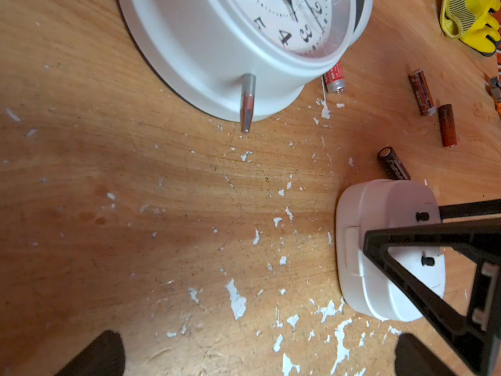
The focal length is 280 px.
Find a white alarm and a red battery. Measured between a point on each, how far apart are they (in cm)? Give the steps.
White alarm: pixel (239, 15), depth ≈ 10.3 cm
Red battery: pixel (425, 101), depth ≈ 31.0 cm
Difference in the image plane ≈ 18.8 cm
Depth difference = 31.0 − 10.3 = 20.7 cm
Straight-line distance = √(difference in the image plane² + depth difference²) = √(18.8² + 20.7²) = 28.0 cm
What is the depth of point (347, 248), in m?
0.20
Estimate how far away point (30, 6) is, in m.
0.11
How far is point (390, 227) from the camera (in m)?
0.19
